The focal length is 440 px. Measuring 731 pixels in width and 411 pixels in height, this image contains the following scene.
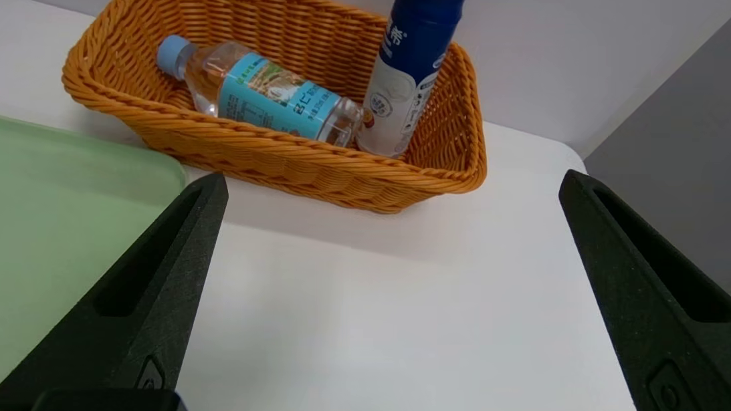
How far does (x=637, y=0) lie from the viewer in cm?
39.4

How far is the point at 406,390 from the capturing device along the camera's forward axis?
0.292m

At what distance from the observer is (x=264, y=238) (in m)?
0.331

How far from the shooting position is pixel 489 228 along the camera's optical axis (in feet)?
1.327

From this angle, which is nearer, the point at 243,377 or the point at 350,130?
the point at 243,377

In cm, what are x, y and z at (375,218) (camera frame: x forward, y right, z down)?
(37.3, 0.8, 1.1)

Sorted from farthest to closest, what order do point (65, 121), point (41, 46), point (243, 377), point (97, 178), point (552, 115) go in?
point (552, 115) > point (41, 46) > point (65, 121) > point (97, 178) > point (243, 377)

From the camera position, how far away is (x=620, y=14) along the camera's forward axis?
1.325 ft

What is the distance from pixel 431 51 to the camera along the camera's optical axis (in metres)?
0.298

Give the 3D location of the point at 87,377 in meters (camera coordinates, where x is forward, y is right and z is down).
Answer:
(0.060, -0.039, 0.024)

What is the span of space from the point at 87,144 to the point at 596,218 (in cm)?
35.0

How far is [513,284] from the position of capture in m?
0.373

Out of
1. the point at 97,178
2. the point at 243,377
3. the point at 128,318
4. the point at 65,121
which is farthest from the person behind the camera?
the point at 65,121

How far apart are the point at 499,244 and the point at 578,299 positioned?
0.266 feet

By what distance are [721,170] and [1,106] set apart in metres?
0.866

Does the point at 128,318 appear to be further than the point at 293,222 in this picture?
No

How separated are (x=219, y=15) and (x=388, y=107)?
0.628ft

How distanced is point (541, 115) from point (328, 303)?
0.338m

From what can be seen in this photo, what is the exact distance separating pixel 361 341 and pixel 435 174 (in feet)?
0.417

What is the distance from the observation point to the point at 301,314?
0.995 feet

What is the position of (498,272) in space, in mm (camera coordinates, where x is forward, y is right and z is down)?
(376, 114, 58)

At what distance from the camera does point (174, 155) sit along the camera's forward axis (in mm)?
333

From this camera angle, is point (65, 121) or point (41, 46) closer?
point (65, 121)
